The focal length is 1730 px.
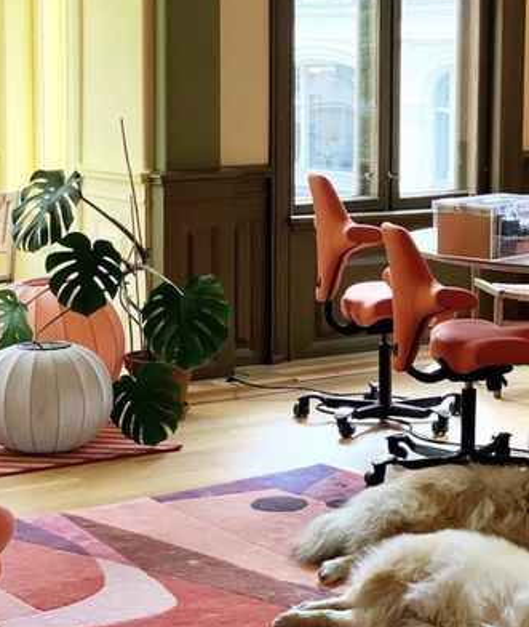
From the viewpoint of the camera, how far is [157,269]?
6952 mm

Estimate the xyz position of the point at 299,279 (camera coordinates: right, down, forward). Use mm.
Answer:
(154, -150, 7539)

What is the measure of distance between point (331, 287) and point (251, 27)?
4.92ft

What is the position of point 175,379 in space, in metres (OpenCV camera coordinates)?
(-0.33, 0.24, 6.35)

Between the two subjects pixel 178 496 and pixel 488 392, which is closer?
pixel 178 496

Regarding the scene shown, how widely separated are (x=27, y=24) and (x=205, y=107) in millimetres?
1490

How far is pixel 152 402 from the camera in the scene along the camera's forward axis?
603cm

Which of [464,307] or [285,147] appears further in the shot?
[285,147]

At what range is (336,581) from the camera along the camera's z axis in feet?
14.9

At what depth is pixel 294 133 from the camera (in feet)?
24.6

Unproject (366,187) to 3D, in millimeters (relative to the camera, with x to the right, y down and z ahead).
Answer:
(463, -568, 7804)

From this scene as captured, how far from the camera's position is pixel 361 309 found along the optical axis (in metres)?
6.11

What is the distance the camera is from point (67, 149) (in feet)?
25.7

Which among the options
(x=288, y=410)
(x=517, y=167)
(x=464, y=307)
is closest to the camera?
(x=464, y=307)

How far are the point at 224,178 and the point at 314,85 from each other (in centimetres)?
76

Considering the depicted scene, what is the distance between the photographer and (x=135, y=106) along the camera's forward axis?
22.8ft

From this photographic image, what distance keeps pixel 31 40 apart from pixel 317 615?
4.60 meters

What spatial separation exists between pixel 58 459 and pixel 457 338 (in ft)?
5.00

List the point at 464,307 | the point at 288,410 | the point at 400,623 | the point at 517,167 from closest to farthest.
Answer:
the point at 400,623 → the point at 464,307 → the point at 288,410 → the point at 517,167

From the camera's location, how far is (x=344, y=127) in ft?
25.3

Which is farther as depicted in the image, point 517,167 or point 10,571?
point 517,167

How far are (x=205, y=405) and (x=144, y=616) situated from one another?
254 centimetres

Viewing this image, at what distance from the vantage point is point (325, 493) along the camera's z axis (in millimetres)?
5519
